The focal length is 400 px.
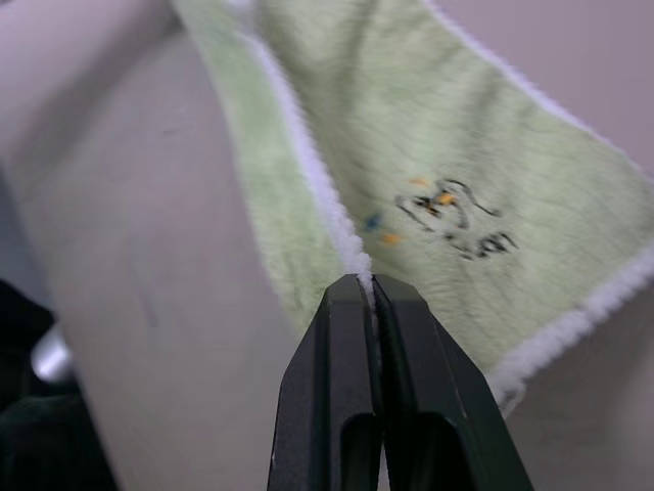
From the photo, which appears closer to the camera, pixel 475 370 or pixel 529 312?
pixel 475 370

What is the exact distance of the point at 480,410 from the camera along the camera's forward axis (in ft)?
0.20

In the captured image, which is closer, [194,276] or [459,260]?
[459,260]

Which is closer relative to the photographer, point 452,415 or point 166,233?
point 452,415

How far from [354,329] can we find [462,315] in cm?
5.4

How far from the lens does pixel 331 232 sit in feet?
0.34

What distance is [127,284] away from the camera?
0.22 metres

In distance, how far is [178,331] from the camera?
0.637 ft

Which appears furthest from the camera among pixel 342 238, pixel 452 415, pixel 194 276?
pixel 194 276

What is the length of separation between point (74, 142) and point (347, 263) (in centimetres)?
28.9

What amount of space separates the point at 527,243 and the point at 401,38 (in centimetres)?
14.9

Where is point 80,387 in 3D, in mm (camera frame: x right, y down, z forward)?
(-126, 73, 206)

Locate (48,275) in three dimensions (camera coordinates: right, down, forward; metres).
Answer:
(-0.169, 0.018, 0.244)

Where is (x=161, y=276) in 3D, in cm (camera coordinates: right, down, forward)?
(-8.6, 1.6, 21.4)

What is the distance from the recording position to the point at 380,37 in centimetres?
22.2

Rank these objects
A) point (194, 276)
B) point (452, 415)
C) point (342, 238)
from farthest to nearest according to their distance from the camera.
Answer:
point (194, 276), point (342, 238), point (452, 415)

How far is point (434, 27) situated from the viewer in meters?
0.22

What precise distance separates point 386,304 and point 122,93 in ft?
1.02

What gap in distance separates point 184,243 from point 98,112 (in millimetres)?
166

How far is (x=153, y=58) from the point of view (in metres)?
0.31

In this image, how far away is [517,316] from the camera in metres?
0.11

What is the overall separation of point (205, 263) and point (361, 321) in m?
0.15

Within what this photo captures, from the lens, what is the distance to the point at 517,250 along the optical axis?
0.407 ft
